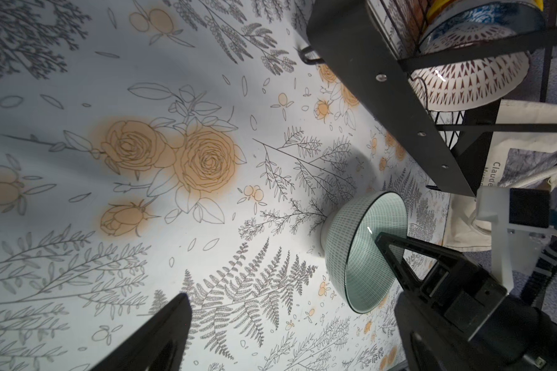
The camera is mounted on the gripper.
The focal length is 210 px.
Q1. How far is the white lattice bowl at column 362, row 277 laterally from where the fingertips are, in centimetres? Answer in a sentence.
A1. The left/right gap between the gripper fingers and the white lattice bowl at column 362, row 277 measures 8.1 cm right.

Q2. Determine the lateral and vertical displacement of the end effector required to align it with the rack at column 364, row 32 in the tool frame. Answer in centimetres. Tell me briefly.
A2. Shift 4.5 cm right and 10.6 cm up.

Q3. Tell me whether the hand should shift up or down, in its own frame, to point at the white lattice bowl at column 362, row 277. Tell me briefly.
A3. It's down.

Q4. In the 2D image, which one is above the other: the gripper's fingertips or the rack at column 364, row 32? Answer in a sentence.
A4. In the 2D image, the rack at column 364, row 32 is above the gripper's fingertips.

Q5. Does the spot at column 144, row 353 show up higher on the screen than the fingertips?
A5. No.

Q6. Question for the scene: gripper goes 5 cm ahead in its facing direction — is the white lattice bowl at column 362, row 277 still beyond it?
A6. yes

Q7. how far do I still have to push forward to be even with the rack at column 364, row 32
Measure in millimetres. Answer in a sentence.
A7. Along where the gripper points, the separation between its tips and the rack at column 364, row 32 is 94 mm.

